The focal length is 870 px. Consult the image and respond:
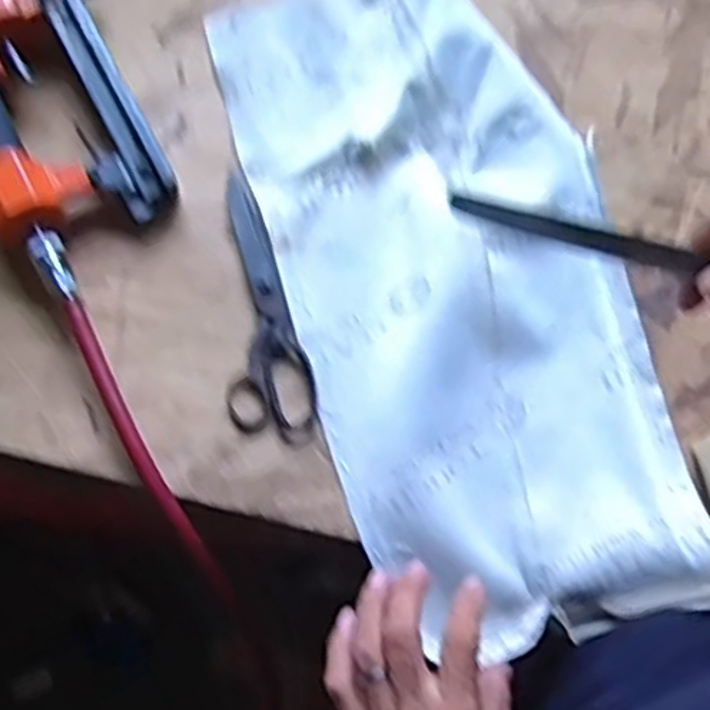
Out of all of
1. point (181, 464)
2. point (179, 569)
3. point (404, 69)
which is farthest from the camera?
point (179, 569)

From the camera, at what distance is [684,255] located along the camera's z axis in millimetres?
416

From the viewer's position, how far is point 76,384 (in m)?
0.591

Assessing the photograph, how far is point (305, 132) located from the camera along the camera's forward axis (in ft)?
2.110

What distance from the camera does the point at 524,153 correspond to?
0.623 metres

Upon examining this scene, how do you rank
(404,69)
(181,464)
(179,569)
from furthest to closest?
(179,569) → (404,69) → (181,464)

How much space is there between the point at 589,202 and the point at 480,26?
153mm

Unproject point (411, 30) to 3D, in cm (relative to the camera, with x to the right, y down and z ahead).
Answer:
(4.2, -24.1, 64.7)

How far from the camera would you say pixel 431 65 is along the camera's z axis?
63.5 centimetres

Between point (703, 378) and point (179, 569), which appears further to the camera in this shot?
point (179, 569)

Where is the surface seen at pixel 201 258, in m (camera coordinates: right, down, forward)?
(-0.110, -0.069, 0.613)

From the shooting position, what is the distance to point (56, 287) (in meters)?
0.578

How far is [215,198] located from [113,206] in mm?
74

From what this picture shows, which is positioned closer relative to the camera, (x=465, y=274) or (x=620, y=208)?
(x=465, y=274)

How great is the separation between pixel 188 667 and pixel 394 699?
36.78 inches

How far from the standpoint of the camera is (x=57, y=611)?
1.310 metres

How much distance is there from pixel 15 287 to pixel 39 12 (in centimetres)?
20.4

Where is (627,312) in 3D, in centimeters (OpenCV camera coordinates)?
(18.5, -2.9, 59.9)

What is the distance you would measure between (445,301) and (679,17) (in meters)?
0.312

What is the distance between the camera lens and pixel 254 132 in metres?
0.640

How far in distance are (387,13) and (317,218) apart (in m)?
0.172

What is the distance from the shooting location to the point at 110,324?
23.48 inches
